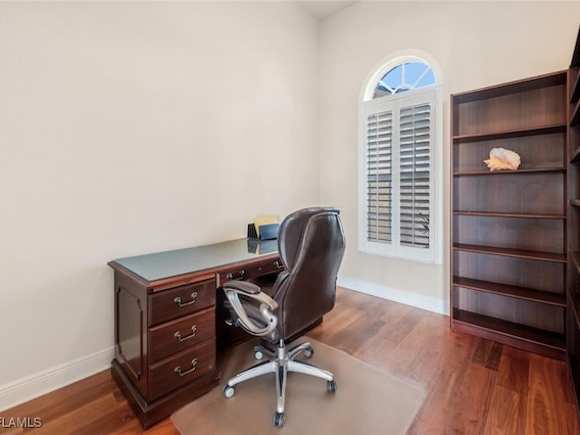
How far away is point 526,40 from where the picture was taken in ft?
6.95

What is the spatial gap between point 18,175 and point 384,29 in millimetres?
3375

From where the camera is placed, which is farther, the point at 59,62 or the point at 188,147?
the point at 188,147

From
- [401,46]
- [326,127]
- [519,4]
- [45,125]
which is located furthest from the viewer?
[326,127]

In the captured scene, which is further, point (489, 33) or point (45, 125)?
point (489, 33)

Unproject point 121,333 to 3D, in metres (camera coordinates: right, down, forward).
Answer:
(-1.07, 0.74, 1.78)

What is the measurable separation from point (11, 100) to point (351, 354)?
8.53 feet

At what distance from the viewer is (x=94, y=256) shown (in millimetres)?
1817

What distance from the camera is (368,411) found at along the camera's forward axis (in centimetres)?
148

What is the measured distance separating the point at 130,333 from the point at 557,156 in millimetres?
3185

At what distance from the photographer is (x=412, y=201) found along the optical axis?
2747 millimetres

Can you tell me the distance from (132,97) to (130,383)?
183 centimetres

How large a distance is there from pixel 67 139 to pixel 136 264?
86cm

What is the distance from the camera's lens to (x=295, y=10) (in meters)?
3.19

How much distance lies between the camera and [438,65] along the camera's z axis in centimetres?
256

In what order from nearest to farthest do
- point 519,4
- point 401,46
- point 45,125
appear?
1. point 45,125
2. point 519,4
3. point 401,46

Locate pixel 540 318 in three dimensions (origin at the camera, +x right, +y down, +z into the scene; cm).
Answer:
(197, 79, 209)

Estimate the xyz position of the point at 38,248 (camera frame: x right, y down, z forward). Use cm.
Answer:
(-145, 18, 163)

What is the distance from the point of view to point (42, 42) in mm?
1607

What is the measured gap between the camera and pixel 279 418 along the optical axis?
4.54ft

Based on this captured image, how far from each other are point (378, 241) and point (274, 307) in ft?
6.64

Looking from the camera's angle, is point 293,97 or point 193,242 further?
point 293,97

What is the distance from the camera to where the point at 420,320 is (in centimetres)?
252
